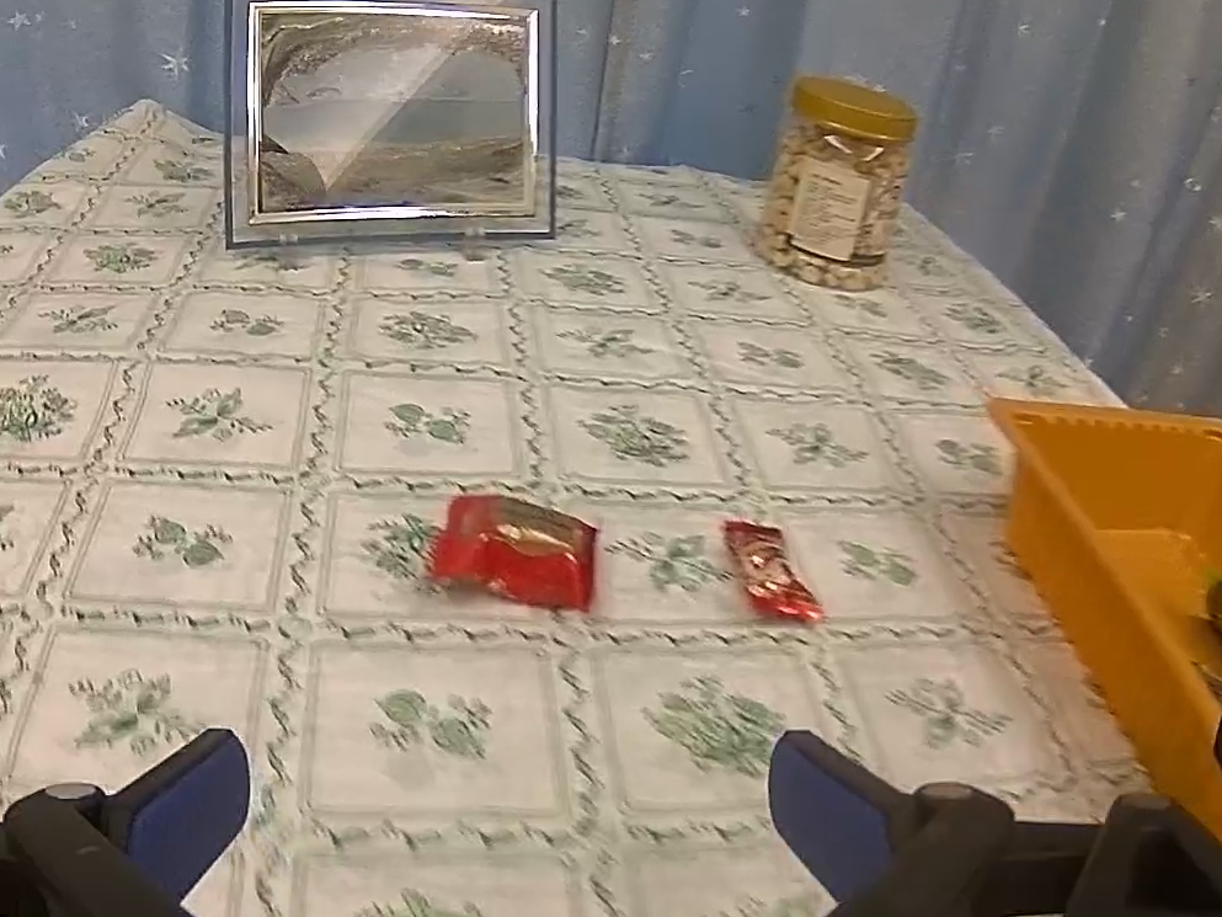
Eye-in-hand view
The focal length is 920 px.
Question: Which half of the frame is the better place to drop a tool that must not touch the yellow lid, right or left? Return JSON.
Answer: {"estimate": "left"}

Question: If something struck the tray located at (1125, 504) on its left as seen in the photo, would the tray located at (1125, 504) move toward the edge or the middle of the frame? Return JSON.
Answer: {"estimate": "the edge"}

